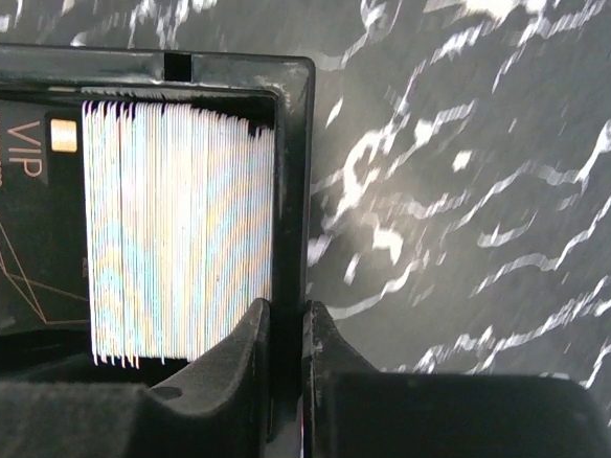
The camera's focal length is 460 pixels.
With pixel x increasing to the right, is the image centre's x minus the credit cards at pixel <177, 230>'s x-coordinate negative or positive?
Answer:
positive
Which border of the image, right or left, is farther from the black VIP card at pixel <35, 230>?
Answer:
right
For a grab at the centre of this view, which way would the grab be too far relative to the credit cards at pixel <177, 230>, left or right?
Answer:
right
